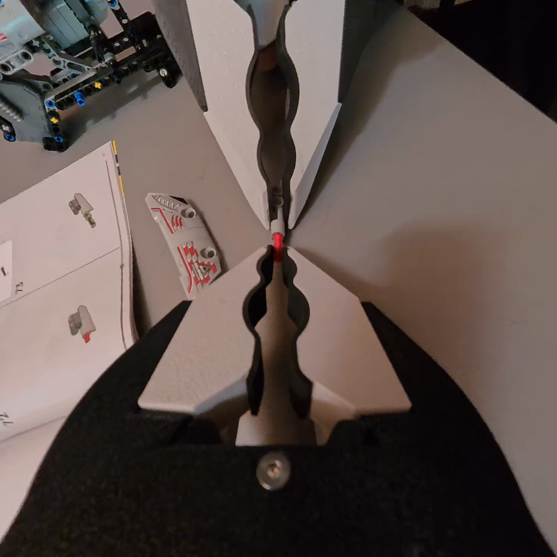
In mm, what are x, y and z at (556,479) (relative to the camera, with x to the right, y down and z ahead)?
(105, 76, 107)

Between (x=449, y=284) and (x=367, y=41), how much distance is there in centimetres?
16.8

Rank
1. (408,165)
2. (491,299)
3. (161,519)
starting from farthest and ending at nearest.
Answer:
(408,165)
(491,299)
(161,519)

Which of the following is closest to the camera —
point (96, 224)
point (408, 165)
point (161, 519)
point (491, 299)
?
point (161, 519)

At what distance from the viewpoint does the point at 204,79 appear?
0.120 meters

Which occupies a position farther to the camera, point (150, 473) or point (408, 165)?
point (408, 165)

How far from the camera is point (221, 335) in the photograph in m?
0.083

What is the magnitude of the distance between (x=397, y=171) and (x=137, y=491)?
170mm

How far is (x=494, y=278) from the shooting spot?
13.0 centimetres

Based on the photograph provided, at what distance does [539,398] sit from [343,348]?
98 mm

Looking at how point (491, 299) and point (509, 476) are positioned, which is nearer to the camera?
point (509, 476)

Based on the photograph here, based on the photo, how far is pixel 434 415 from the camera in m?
0.063

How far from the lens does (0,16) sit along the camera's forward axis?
163mm

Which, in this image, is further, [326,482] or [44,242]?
[44,242]

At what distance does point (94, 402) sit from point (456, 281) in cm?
14.8

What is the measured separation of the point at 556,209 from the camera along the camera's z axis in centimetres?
13.1

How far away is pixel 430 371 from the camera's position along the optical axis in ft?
0.239

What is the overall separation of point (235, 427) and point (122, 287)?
110mm

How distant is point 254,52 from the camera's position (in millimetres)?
118

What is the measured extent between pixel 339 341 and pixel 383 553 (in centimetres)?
4.6

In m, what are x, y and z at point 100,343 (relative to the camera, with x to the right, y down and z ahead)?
(-0.103, 0.037, 0.161)

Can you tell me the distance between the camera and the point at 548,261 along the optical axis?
12.6 cm

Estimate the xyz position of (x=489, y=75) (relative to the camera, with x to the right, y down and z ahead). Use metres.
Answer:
(0.117, -0.113, 0.156)
